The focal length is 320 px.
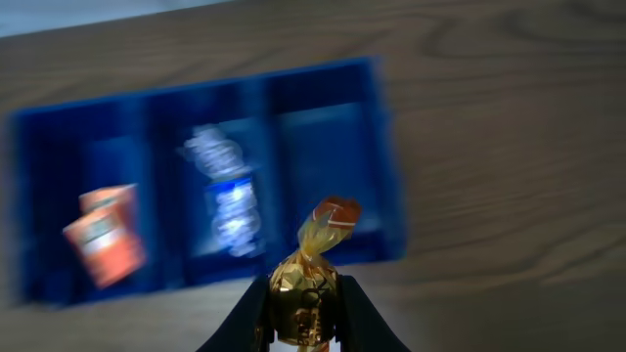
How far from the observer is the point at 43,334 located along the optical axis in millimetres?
310

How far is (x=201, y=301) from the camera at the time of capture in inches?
12.30

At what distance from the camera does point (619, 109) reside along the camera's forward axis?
33.4 centimetres

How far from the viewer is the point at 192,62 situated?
0.35 m

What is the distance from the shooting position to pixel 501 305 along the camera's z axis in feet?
1.01

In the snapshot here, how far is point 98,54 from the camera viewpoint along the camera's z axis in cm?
34.9

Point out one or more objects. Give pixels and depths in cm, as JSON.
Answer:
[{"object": "gold candy", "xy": [300, 287], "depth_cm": 8.0}]

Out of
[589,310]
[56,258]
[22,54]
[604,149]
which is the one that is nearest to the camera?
[56,258]

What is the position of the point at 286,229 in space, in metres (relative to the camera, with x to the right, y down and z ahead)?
(-0.021, 0.042, 0.265)

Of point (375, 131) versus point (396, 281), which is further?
point (396, 281)

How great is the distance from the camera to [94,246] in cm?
27.3

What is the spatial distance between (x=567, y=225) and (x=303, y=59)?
0.32 m

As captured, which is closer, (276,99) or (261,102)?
(261,102)

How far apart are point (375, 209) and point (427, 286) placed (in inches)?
3.55

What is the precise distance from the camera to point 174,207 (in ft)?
0.97

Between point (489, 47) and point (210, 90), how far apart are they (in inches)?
11.66

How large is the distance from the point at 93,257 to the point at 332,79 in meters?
0.26

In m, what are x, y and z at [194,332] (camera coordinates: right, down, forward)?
(-0.113, 0.149, 0.308)
